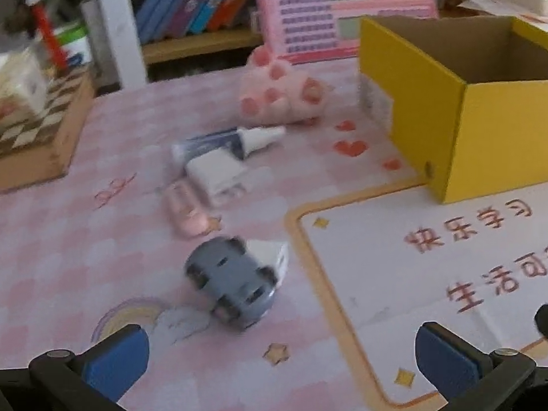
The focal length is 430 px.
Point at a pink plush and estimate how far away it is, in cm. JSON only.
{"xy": [285, 95], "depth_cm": 44.9}
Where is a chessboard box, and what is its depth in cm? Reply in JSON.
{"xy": [31, 138], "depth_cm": 42.9}
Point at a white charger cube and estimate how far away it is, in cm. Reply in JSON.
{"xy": [274, 256], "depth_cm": 30.2}
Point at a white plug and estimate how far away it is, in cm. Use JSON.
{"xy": [217, 173], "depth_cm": 38.6}
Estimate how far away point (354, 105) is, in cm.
52.2
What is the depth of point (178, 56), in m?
0.64
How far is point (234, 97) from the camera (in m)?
0.56
